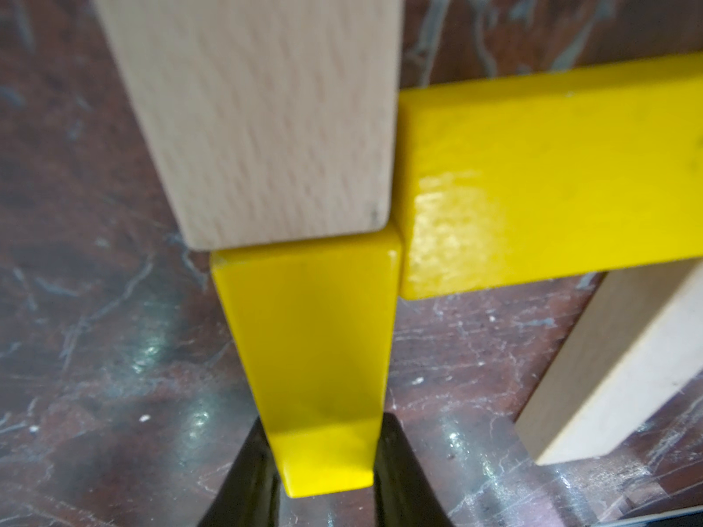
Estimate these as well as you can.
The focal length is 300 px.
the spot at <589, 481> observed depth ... 189 millimetres
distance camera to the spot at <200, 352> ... 73 millimetres
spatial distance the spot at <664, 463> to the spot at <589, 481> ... 43 millimetres
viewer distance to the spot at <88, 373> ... 70 millimetres
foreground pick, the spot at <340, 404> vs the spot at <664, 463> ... the spot at <340, 404>
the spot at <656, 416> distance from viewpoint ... 145 millimetres
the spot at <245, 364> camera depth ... 57 millimetres
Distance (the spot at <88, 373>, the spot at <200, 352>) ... 29 millimetres
